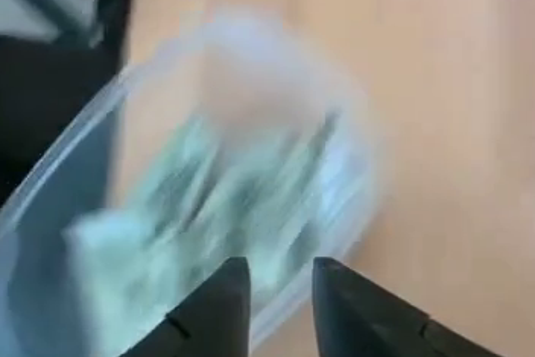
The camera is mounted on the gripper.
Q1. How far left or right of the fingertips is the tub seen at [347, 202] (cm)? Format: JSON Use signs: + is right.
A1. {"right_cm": 2.8}

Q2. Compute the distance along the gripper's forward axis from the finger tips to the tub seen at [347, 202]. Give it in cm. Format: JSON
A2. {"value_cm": 5.4}

